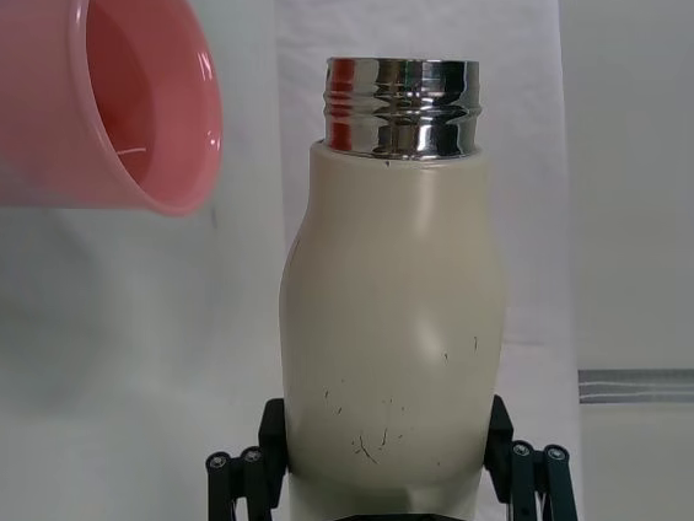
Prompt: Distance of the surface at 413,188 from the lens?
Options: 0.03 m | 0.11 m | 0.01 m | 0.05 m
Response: 0.11 m

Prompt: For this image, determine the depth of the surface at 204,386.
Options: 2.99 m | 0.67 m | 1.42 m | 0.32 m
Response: 0.32 m

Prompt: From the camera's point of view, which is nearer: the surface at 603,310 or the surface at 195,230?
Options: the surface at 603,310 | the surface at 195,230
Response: the surface at 195,230

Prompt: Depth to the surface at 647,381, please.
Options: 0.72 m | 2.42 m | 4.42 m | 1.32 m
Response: 0.72 m

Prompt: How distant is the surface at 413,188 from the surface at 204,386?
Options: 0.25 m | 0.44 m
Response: 0.25 m

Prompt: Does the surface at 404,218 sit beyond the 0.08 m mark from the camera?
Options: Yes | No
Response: Yes

